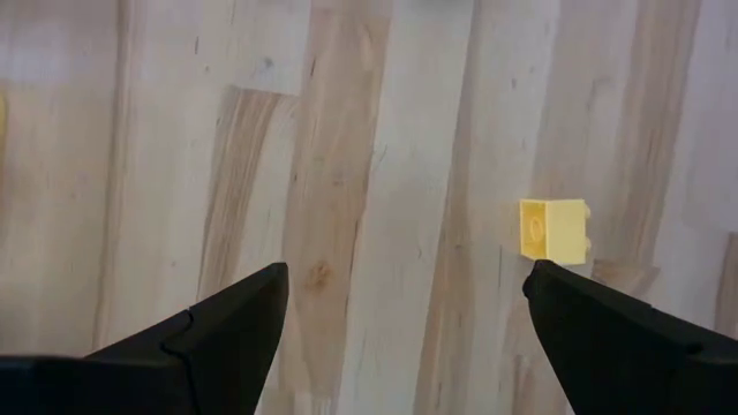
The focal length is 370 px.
Give me the depth of the spot at x=429, y=76.
8.0 in.
Estimate the true distance between the spot at x=429, y=76 and the spot at x=351, y=385.
7.1 in.
How far does the spot at x=423, y=66 lie from the point of view of this shot?
8.0 in.
